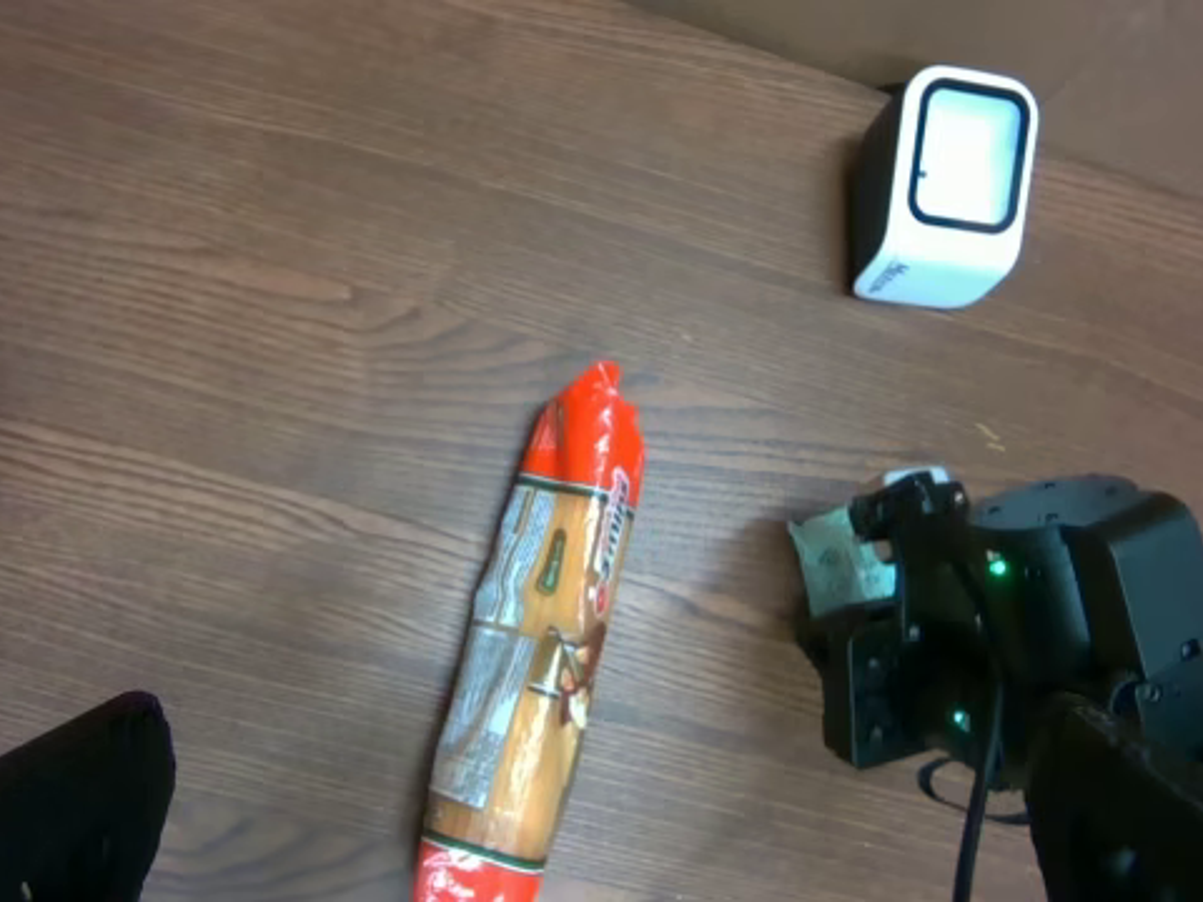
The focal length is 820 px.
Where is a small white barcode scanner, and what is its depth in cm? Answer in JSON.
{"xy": [943, 164], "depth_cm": 47.5}
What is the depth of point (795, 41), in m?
0.55
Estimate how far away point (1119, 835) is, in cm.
7.6
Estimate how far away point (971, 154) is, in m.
0.48
